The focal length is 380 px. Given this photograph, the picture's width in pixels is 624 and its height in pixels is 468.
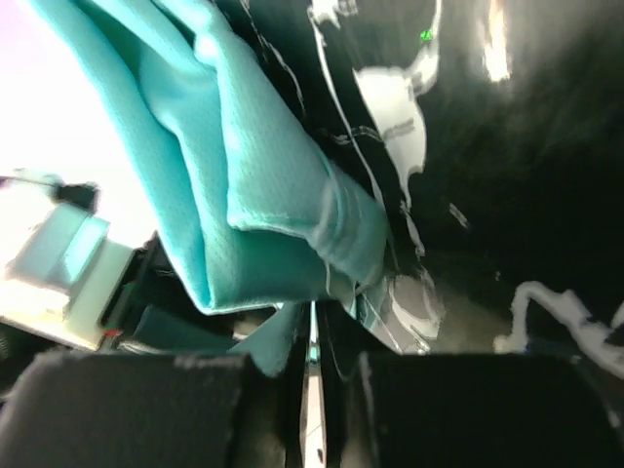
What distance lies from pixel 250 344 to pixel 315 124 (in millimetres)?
52

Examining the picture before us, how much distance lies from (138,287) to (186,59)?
0.494ft

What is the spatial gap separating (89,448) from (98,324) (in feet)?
0.63

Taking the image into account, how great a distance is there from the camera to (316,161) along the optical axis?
0.08 meters

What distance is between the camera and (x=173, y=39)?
0.09 metres

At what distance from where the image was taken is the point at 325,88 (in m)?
0.07

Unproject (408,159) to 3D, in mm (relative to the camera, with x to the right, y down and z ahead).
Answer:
(16, -13, 64)

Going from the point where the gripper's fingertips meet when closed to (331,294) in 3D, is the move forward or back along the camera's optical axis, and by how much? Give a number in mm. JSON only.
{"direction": "back", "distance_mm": 39}

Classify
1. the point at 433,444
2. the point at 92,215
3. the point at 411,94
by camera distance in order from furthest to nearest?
the point at 92,215 > the point at 411,94 > the point at 433,444

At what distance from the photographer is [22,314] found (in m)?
0.17

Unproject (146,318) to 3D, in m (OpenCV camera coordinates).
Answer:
(-0.087, 0.041, 0.196)

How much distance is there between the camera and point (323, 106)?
0.08 m

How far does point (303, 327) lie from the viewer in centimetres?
9.7

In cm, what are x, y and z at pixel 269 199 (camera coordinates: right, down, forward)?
(-0.9, -0.8, 7.5)

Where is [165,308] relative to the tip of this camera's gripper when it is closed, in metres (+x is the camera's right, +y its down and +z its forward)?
(-0.082, 0.020, 0.061)

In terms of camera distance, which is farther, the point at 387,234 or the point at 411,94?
the point at 387,234

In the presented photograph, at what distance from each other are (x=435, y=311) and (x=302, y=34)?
0.07m

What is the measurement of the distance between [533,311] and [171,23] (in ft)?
0.32

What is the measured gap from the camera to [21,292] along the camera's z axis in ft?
0.50

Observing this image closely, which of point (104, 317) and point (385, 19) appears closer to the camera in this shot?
point (385, 19)

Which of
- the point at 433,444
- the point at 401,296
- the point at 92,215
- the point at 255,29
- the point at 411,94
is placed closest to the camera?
the point at 433,444

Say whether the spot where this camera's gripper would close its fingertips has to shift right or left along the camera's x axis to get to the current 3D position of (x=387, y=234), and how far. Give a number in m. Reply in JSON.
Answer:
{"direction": "right", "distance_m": 0.019}

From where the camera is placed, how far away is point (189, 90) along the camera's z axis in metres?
0.09

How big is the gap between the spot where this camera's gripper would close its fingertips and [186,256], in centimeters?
6.9

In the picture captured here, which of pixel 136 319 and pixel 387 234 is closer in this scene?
pixel 387 234

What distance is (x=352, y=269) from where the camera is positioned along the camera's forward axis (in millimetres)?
98

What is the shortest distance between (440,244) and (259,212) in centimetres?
3.5
